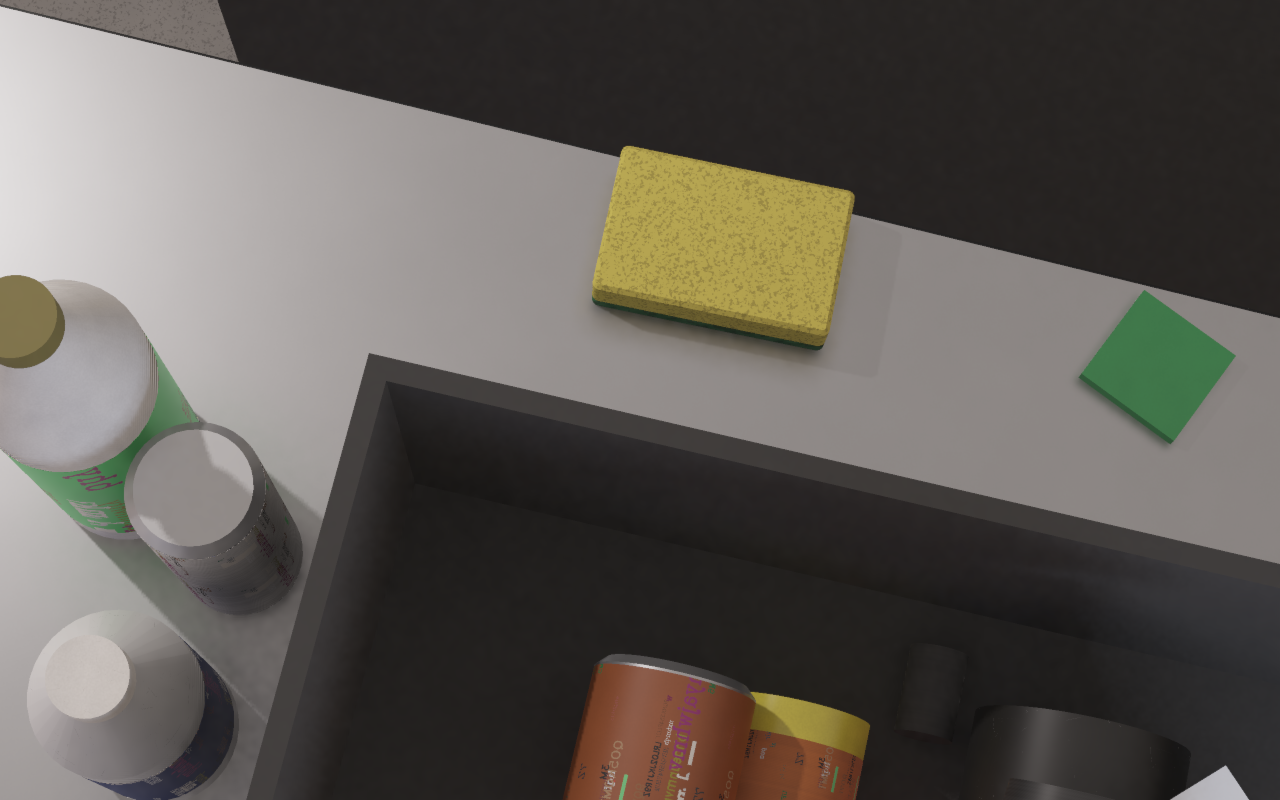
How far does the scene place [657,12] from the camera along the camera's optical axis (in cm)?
150.6

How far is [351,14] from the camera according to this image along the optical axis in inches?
64.41

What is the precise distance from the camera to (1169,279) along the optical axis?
1.742m

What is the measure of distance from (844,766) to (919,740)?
67 millimetres

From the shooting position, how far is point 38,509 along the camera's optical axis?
3.146ft

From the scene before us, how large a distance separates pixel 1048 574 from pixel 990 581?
39mm

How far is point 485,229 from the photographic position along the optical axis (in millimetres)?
1000

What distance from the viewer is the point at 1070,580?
85.8 centimetres

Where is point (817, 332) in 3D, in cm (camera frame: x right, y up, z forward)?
(7.8, 3.0, 96.6)

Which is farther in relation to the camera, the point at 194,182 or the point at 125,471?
the point at 194,182

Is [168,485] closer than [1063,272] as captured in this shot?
Yes

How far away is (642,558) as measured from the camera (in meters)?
0.960

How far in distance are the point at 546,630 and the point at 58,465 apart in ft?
0.755

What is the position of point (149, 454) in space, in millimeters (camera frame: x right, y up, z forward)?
(-185, -21, 830)

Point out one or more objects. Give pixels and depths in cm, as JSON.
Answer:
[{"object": "can", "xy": [214, 517], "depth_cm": 82.5}, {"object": "sponge", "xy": [723, 248], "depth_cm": 97.4}]

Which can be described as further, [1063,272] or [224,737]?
[1063,272]

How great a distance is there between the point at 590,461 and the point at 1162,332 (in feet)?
0.969

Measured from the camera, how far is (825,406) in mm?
984
